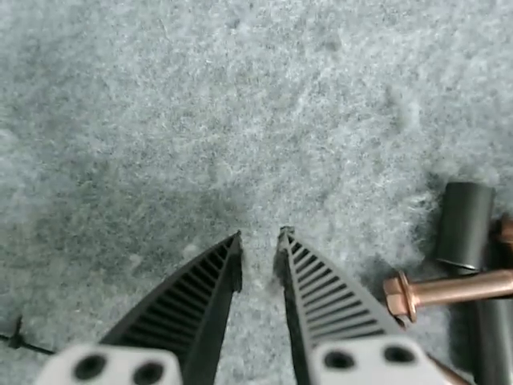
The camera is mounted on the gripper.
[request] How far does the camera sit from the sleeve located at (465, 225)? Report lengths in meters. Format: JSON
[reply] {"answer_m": 0.138}
